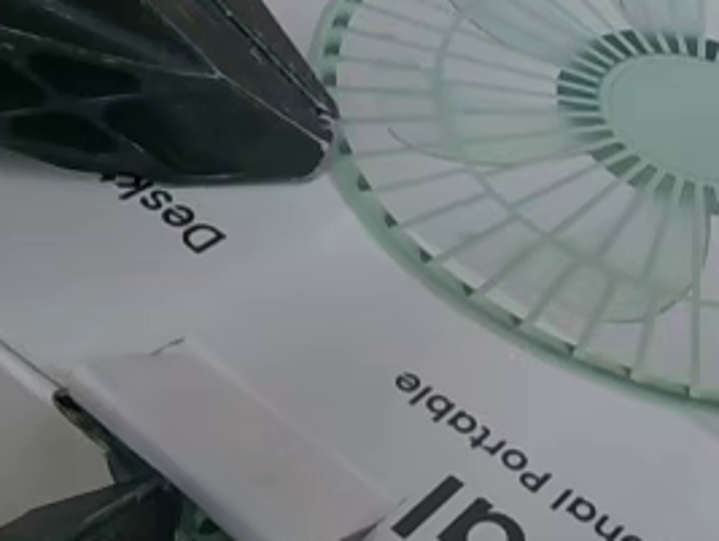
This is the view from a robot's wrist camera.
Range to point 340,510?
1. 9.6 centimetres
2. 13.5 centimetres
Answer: 1
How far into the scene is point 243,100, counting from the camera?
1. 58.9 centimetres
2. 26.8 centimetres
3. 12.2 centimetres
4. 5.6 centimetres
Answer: 3
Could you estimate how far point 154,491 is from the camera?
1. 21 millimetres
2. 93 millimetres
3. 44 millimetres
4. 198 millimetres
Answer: 2
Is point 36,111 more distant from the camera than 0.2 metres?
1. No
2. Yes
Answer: 1
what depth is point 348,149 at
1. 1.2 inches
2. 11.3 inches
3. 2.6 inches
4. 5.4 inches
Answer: 4
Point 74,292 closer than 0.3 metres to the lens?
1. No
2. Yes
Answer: 2
